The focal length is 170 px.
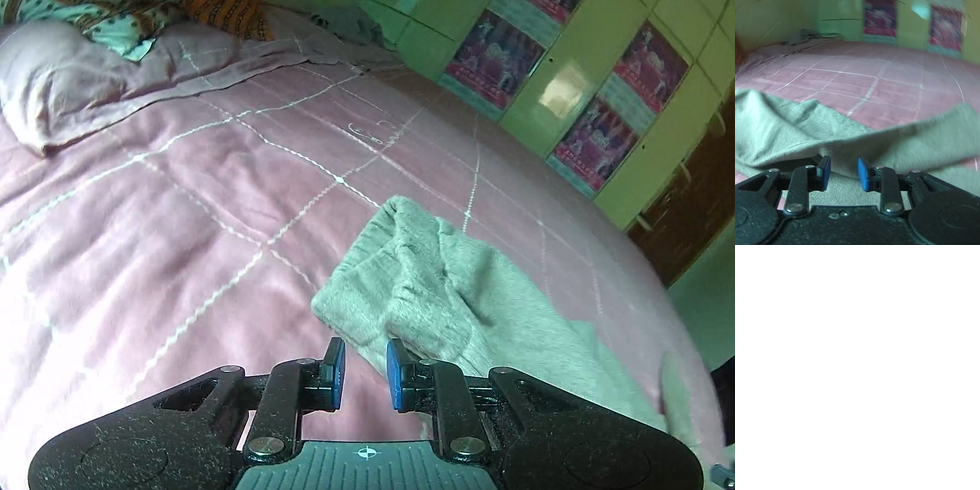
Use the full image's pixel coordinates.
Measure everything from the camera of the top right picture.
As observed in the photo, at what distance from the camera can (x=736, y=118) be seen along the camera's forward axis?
1.184 ft

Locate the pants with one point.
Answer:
(781, 129)

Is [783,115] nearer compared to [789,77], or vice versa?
[783,115]

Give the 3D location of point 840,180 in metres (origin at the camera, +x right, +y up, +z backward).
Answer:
(-0.023, -0.083, -0.227)

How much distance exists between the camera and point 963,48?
1.465 m

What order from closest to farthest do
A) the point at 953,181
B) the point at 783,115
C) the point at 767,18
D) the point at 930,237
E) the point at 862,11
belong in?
the point at 930,237 → the point at 953,181 → the point at 783,115 → the point at 767,18 → the point at 862,11

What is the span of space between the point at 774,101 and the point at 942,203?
1.552 ft

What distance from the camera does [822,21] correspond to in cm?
181.4

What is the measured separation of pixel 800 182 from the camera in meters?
0.075

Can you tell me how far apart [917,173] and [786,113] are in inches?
14.48

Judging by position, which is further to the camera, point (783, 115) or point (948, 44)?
point (948, 44)

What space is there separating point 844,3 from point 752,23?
3.720 feet

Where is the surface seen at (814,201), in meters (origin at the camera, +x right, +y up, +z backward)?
(-0.057, -0.109, -0.205)

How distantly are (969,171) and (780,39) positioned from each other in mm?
1642

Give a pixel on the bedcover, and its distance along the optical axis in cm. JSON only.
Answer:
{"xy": [893, 89], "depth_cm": 52.5}

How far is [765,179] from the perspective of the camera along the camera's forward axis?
0.254 feet

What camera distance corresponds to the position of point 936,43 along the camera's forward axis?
156.6 cm

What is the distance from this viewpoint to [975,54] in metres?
1.441

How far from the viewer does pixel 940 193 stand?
63mm
